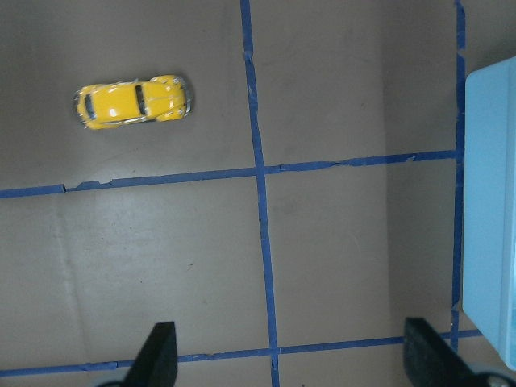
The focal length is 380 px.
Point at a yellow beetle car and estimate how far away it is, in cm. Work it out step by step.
Position in the image: (105, 106)
Endpoints: (75, 110), (191, 94)
Size in the image = √((191 - 75)² + (110 - 94)²) = 117 px
Real size ≈ 12.8 cm
Distance = focal length × real size / size in the image = 380 × 12.8 / 117 = 41.6 cm
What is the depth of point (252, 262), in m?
0.46
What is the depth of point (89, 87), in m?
0.41
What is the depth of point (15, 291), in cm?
46.7
